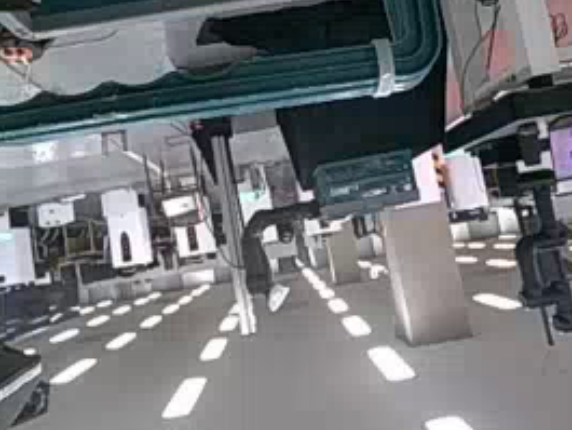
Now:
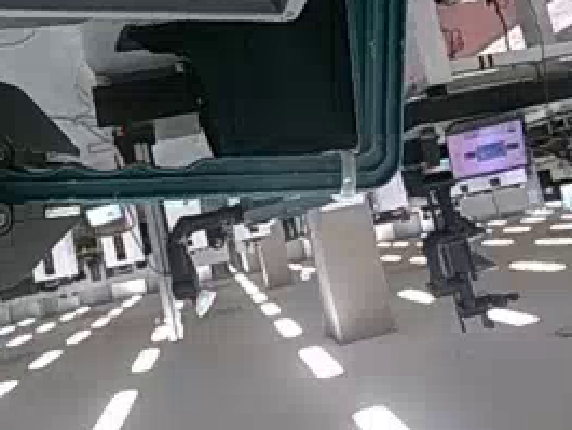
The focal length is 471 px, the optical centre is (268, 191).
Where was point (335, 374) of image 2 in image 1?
[406, 378]
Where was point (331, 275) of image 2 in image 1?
[403, 273]
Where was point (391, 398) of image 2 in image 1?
[469, 409]
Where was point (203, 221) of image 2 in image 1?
[279, 215]
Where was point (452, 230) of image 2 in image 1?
[550, 234]
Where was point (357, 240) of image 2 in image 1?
[430, 239]
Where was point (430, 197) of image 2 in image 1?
[521, 197]
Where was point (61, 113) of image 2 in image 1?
hidden
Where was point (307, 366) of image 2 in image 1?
[376, 367]
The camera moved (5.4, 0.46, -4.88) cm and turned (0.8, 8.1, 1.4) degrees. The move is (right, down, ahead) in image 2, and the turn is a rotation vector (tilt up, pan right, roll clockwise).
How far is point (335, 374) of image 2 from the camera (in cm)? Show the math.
In image 1: (406, 378)
Lens distortion: small
Without the rotation = (406, 378) rotated by (-0.8, -8.1, -1.4) degrees = (341, 377)
Disparity in x = 341 - 335 = 6 px, too small to triangulate
Estimated depth ≈ 424.8 cm
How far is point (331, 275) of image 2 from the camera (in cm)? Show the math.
In image 1: (403, 273)
Lens distortion: small
Without the rotation = (403, 273) rotated by (-0.8, -8.1, -1.4) degrees = (336, 275)
Disparity in x = 336 - 331 = 5 px, too small to triangulate
Estimated depth ≈ 505.3 cm
